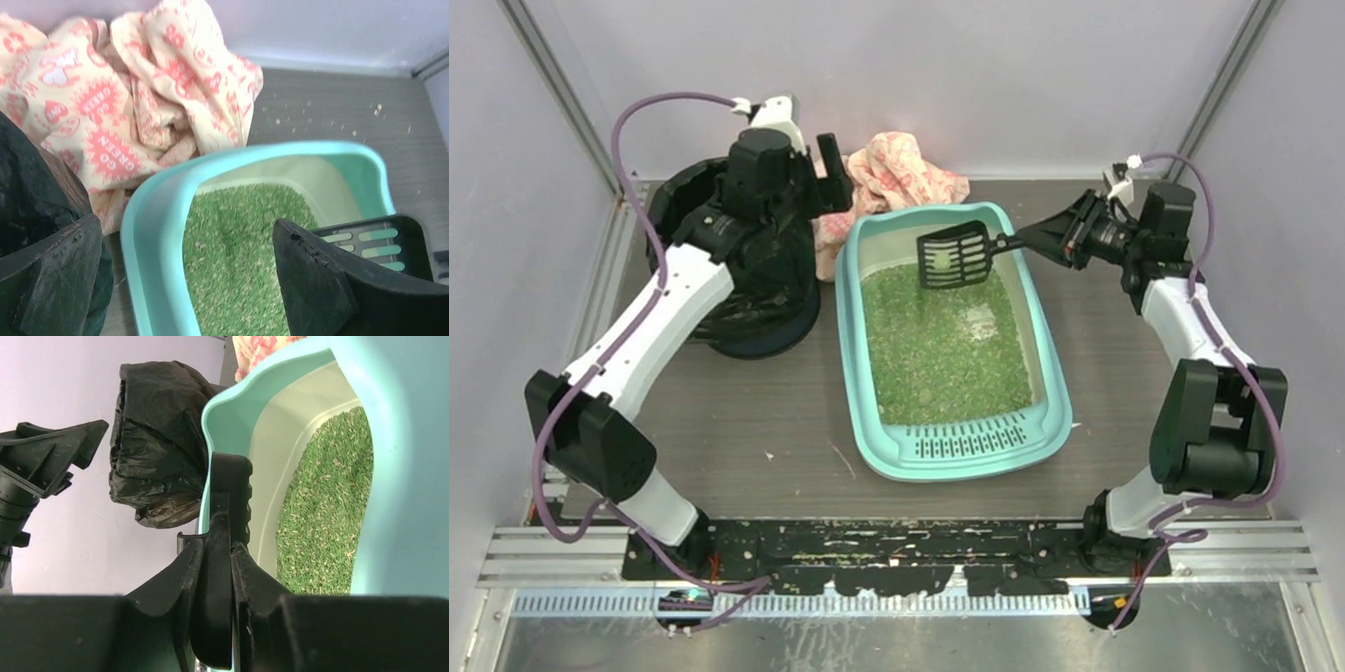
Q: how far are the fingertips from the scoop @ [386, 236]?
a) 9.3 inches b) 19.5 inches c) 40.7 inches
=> a
